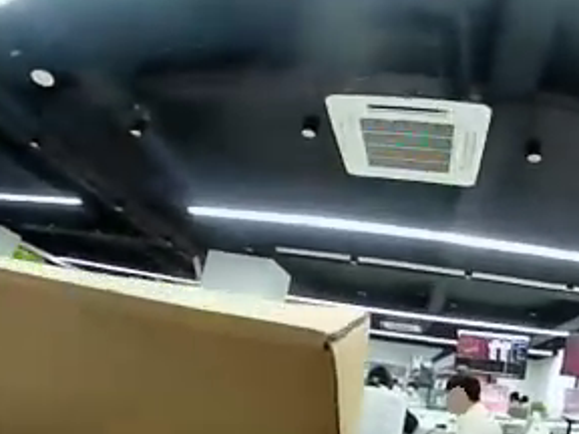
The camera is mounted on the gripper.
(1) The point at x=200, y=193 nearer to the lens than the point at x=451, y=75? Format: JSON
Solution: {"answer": false}
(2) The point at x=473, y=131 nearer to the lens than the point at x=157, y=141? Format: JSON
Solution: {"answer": true}
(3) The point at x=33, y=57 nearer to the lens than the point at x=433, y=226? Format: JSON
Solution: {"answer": true}
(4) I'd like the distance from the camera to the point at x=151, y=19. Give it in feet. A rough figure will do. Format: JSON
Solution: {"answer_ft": 7}
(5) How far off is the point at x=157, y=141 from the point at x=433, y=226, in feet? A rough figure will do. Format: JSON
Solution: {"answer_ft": 8}
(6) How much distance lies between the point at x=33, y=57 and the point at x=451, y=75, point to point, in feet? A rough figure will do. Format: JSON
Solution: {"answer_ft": 9}
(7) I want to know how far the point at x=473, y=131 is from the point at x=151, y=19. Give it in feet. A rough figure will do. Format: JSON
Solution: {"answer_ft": 7}
